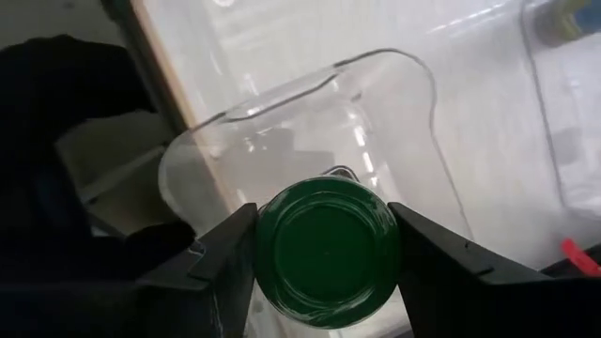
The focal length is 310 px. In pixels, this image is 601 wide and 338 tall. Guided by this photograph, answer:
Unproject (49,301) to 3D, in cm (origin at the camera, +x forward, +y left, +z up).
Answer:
(3.5, 2.9, -1.6)

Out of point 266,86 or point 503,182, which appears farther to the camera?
point 503,182

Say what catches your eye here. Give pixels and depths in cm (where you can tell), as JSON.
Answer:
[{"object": "green-lidded spice jar", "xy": [327, 246], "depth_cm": 8.8}, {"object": "clear tray", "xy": [393, 112]}]

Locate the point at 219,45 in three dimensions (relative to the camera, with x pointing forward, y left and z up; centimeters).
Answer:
(26.9, 7.0, 10.9)

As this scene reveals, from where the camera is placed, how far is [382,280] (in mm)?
88

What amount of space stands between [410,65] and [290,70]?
0.376 ft

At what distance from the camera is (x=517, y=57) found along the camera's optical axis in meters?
0.292

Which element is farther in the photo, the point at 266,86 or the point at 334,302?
the point at 266,86

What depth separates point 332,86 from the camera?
28.1cm

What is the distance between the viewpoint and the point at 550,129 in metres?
0.300

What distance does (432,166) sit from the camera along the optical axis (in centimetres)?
30.1

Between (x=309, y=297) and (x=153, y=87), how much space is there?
25.0 cm

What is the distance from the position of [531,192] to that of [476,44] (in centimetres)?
15.8

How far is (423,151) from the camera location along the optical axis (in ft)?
0.979

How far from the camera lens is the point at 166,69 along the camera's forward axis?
0.267 meters

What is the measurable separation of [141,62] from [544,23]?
378 millimetres

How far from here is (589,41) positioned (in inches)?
11.60

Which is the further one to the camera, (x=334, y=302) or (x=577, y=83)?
(x=577, y=83)
